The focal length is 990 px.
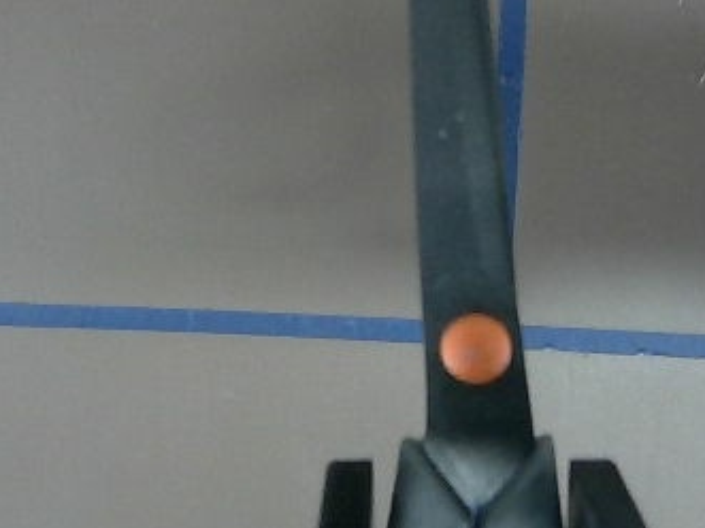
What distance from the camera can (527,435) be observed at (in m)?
0.143

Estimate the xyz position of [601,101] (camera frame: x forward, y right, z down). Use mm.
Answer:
(365, 94, -61)

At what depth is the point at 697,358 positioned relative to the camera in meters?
0.384

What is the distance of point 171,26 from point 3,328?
14.3cm

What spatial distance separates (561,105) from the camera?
0.367 m

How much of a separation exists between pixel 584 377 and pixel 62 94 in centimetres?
23.3

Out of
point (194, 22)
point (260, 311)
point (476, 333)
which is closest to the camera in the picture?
point (476, 333)

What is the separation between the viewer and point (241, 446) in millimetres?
412

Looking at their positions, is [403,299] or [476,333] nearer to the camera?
[476,333]

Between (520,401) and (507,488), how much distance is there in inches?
0.50

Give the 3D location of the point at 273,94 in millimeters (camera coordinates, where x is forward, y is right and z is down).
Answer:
(377, -30, -65)

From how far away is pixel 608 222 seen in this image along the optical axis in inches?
14.79

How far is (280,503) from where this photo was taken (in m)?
0.416

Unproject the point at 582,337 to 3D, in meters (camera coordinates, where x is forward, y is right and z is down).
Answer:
(0.387, 0.091, 0.029)

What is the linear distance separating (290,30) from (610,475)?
0.258m

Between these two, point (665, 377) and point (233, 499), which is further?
point (233, 499)

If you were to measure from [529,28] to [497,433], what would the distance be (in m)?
0.249

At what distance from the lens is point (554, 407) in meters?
0.395

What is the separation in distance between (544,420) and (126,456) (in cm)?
17.4

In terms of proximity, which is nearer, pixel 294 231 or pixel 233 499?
pixel 294 231

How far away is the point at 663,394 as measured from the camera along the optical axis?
15.33 inches

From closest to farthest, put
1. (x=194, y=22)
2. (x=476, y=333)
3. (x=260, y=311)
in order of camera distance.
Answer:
(x=476, y=333), (x=194, y=22), (x=260, y=311)

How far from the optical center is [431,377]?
0.477ft
